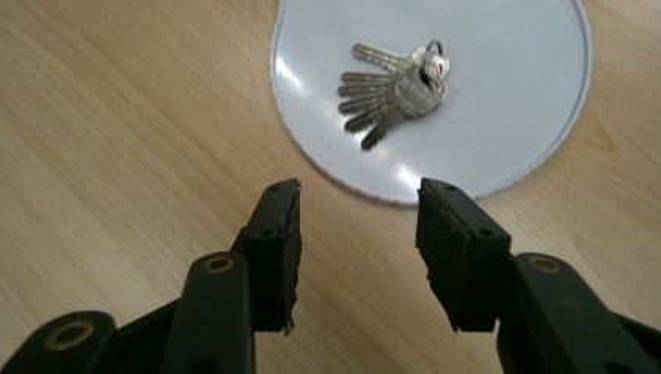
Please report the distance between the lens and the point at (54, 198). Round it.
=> Around 21 centimeters.
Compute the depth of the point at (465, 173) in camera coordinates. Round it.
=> About 18 centimeters from the camera.
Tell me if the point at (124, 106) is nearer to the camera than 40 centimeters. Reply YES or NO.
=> YES
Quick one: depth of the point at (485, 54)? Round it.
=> 19 centimeters.
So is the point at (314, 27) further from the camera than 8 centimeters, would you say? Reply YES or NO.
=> YES
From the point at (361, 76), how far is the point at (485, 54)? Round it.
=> About 7 centimeters, straight-line.
